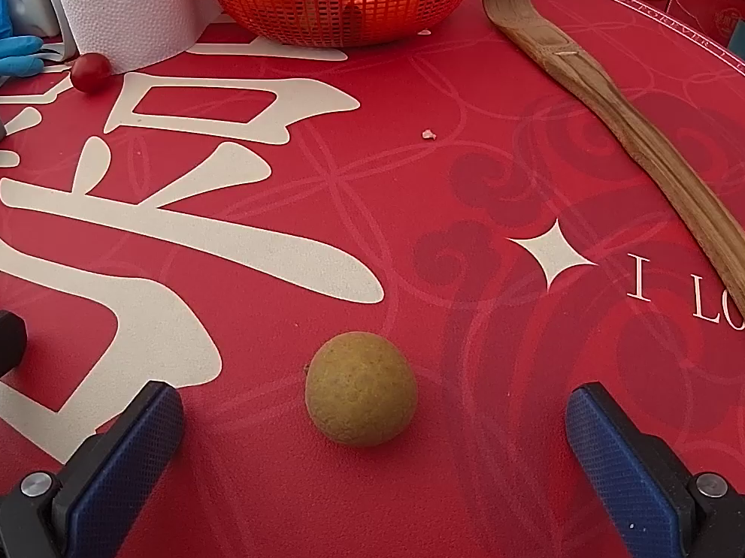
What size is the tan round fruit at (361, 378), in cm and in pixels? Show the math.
True size ≈ 2.5 cm
Opposite edges: (361, 332), (361, 446)
Size in pixels = 446 - 332 = 114 px
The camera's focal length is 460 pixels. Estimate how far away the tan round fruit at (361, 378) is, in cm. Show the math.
Depth = focal length × true size / size in pixels = 460 × 2.5 / 114 = 10.1 cm
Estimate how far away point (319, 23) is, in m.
0.19
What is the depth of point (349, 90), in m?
0.19
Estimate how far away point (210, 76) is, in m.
0.20
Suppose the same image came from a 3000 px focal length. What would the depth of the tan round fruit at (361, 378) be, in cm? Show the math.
Depth = focal length × true size / size in pixels = 3000 × 2.5 / 114 = 65.8 cm
